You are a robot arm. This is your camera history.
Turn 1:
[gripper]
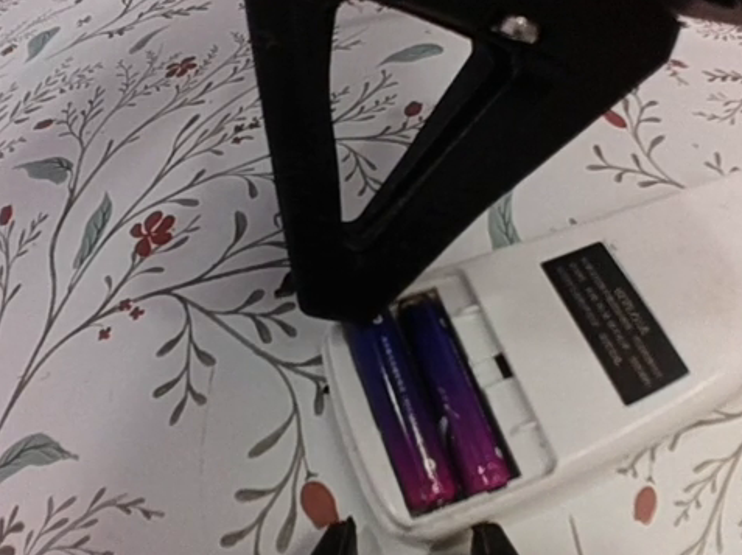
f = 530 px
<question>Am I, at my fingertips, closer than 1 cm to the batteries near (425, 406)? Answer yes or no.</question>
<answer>no</answer>
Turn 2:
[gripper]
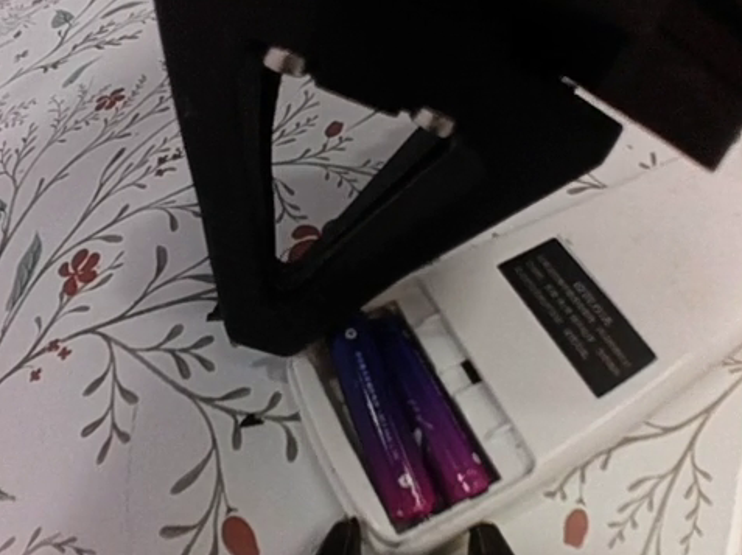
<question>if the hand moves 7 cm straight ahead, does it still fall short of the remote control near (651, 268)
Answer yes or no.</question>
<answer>no</answer>
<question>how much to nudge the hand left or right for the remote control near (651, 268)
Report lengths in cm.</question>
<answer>5.5 to the right</answer>
